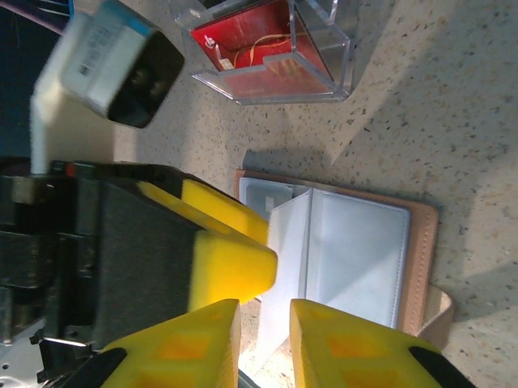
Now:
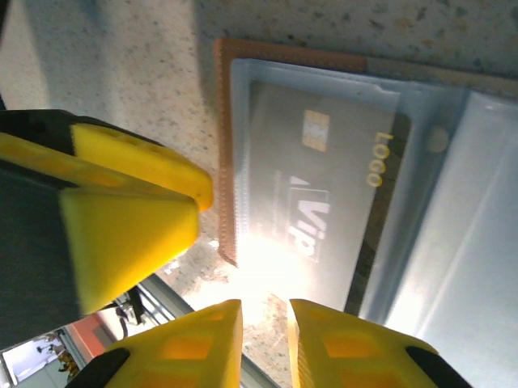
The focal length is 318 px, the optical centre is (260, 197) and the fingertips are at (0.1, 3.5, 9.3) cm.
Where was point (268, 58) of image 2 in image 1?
[253, 177]
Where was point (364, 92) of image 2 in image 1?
[283, 188]
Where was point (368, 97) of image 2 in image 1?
[284, 190]
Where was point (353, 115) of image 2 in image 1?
[280, 198]
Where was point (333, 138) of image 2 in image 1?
[275, 207]
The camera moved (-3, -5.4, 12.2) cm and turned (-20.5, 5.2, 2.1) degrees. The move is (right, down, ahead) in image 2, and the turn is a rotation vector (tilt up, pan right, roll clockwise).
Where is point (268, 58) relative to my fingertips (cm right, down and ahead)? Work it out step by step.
Same point in image 1: (253, 177)
Lens distortion: small
With the camera's turn undone = (253, 177) rotated by (20.5, -5.2, -2.1) degrees = (219, 55)
Disparity in x = 219 - 268 = -49 px
Pixels from centre = 219 - 260 = -41 px
Depth = (focal length * move right - pixels from centre * move ahead) / disparity = (318 * (-3) - (-41) * 12.2) / (-49) = (-954 - (-500.2)) / (-49) = -453.8 / (-49) = 9.3 cm
Right of the camera = (x - centre x) * depth / focal length = (268 - 260) * 9.3 / 318 = 0.2 cm
Down from the camera = (y - centre y) * depth / focal length = (58 - 197) * 9.3 / 318 = -4.1 cm
Offset = (right, down, depth) - fingertips = (0.2, -4.1, 9.3) - (0.1, 3.5, 9.3) = (0.1, -7.6, 0.0) cm
Between the fingers? no
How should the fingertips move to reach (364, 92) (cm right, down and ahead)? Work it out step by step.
Same point in image 1: (283, 188)
Lens distortion: small
With the camera's turn undone = (283, 188) rotated by (20.5, -5.2, -2.1) degrees = (252, 67)
Disparity in x = 252 - 364 = -112 px
Pixels from centre = 252 - 260 = -8 px
Depth = (focal length * move right - pixels from centre * move ahead) / disparity = (318 * (-3) - (-8) * 12.2) / (-112) = (-954 - (-97.6)) / (-112) = -856.4 / (-112) = 7.6 cm
Right of the camera = (x - centre x) * depth / focal length = (364 - 260) * 7.6 / 318 = 2.5 cm
Down from the camera = (y - centre y) * depth / focal length = (92 - 197) * 7.6 / 318 = -2.5 cm
Offset = (right, down, depth) - fingertips = (2.5, -2.5, 7.6) - (0.1, 3.5, 9.3) = (2.4, -6.0, -1.7) cm
Between the fingers? no
